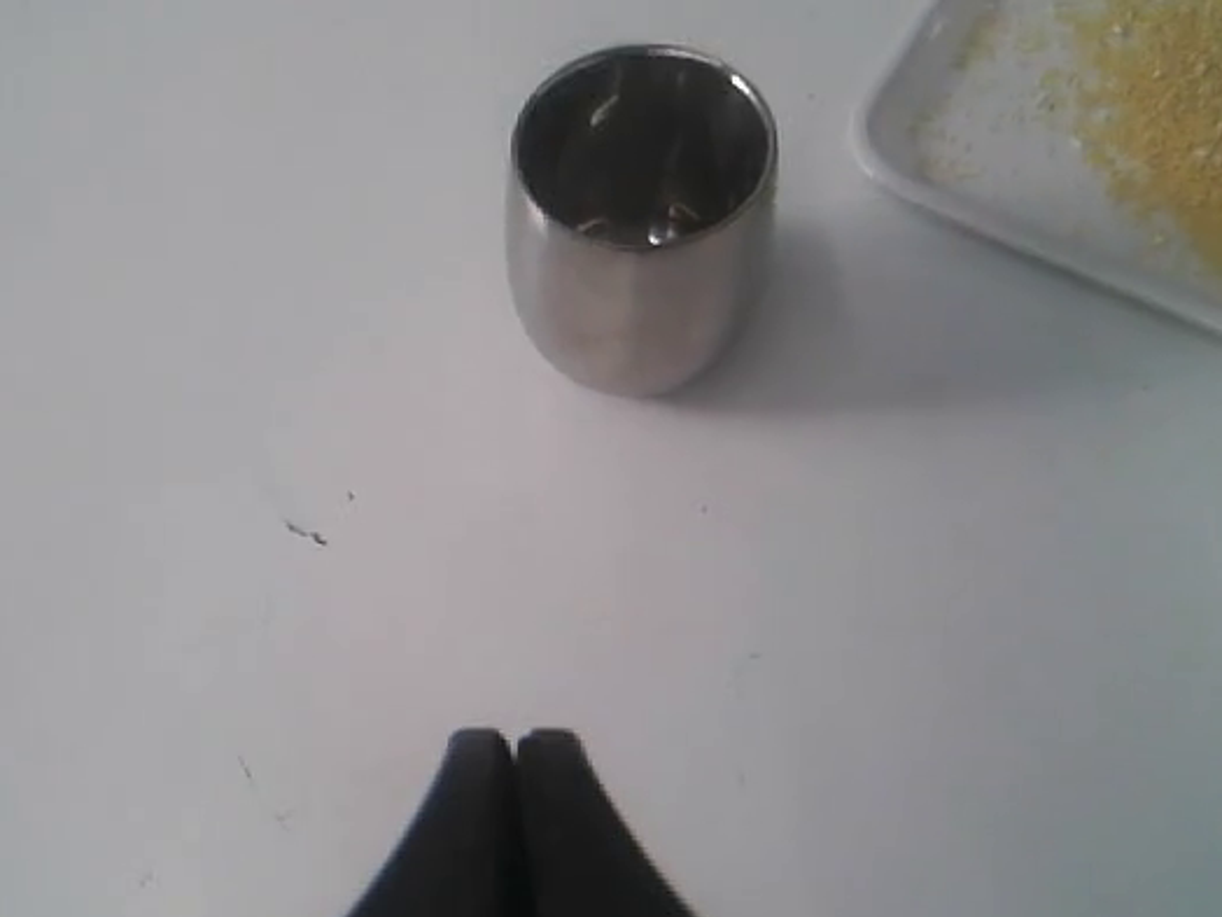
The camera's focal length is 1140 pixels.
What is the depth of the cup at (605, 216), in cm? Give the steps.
Actual size ≈ 7.0 cm
Edges: (506, 209), (771, 230)
Size in the image = √((771 − 506)² + (230 − 209)²) = 266 px
Depth = focal length × actual size ÷ size in the image = 1140 × 7.0 ÷ 266 = 30.0 cm
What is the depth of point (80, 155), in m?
0.419
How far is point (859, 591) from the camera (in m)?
0.319
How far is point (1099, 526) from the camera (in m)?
0.325
